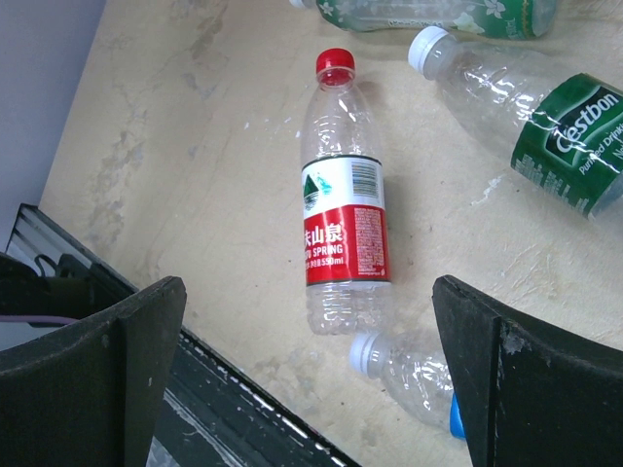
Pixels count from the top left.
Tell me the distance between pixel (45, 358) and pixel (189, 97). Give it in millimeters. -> 483 mm
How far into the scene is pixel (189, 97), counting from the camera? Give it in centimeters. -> 51.1 cm
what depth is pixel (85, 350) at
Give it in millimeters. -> 85 mm
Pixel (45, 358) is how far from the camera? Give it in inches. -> 3.0 in
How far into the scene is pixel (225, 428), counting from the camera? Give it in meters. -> 0.397 m
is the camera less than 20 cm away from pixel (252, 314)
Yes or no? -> No
